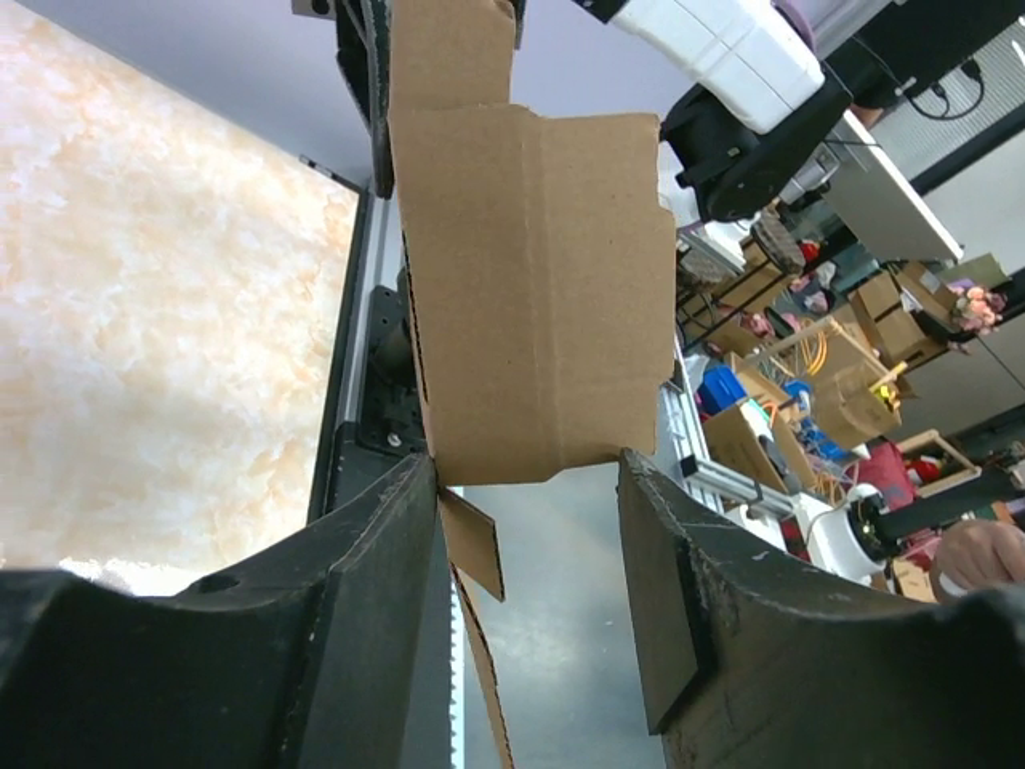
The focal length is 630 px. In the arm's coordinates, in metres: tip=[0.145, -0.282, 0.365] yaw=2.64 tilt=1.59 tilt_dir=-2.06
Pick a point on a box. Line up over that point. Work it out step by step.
Box: pixel (538, 233)
Going straight down, the gripper lands at: (524, 466)
Offset right in the picture: about -0.027 m (measured in the arm's xy plane; from this camera angle, the point appears right of the landing spot)
Offset up in the picture: about 0.024 m
Picture right, in the arm's axes = (cos(yaw), sin(yaw)) = (cos(2.64), sin(2.64)) = (-0.877, 0.481)
Picture up, in the arm's axes = (-sin(yaw), cos(yaw)) = (-0.481, -0.877)
Move = offset right * picture right + offset up * picture up = -0.027 * (-0.877, 0.481) + 0.024 * (-0.481, -0.877) = (0.012, -0.034) m
Goal = tip + move = (0.145, -0.282) + (0.012, -0.034) = (0.157, -0.316) m
Distance to move = sqrt(0.012^2 + (-0.034)^2) = 0.036 m
Lined up to begin with (within 0.02 m)? 0.036 >= 0.02, so no
